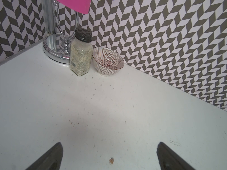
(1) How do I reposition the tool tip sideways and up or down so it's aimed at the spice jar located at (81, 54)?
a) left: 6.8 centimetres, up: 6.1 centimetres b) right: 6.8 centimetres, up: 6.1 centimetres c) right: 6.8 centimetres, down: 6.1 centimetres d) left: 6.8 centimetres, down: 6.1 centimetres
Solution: a) left: 6.8 centimetres, up: 6.1 centimetres
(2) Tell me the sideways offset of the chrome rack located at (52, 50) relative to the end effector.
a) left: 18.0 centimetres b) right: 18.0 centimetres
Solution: a) left: 18.0 centimetres
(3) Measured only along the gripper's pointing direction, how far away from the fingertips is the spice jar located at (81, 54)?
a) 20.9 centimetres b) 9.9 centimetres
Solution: a) 20.9 centimetres
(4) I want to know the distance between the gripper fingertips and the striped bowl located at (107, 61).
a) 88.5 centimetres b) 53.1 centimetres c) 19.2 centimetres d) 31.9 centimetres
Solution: d) 31.9 centimetres
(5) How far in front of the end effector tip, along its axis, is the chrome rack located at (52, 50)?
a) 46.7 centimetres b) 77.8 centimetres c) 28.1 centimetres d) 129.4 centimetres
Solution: c) 28.1 centimetres
